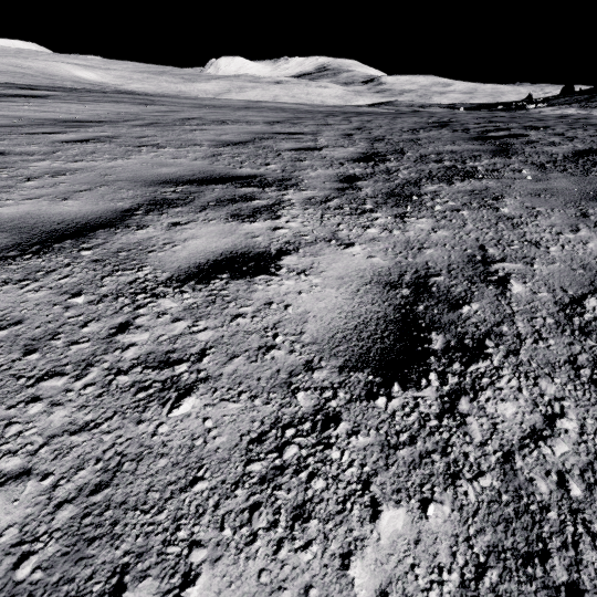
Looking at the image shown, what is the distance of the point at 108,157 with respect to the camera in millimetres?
4392

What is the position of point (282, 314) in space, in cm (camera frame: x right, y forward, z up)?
(-7, 167, -8)

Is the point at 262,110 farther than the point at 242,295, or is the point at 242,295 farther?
the point at 262,110

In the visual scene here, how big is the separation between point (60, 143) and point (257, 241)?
4462mm

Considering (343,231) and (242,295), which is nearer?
(242,295)

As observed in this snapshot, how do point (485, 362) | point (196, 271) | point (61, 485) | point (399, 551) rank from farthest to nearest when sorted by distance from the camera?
point (196, 271) → point (485, 362) → point (61, 485) → point (399, 551)

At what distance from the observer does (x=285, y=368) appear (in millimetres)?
1370

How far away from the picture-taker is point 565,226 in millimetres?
2582

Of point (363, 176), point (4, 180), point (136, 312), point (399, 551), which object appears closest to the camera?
point (399, 551)

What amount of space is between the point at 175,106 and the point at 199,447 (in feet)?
46.6

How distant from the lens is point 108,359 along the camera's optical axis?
4.51ft

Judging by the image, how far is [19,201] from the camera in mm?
2825

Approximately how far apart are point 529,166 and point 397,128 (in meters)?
4.83

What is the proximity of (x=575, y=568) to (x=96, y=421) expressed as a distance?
1.38 m

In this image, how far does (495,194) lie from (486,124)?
24.8ft

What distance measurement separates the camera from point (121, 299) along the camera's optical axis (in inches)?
67.8

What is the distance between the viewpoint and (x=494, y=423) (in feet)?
3.85

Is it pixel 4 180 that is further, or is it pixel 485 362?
pixel 4 180

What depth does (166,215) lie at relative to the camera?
106 inches

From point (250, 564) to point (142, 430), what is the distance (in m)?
0.53

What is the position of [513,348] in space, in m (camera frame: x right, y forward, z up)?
(0.93, 1.49, -0.22)

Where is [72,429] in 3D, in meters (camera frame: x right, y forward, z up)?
(-0.70, 1.11, -0.41)

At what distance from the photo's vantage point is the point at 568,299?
1782mm
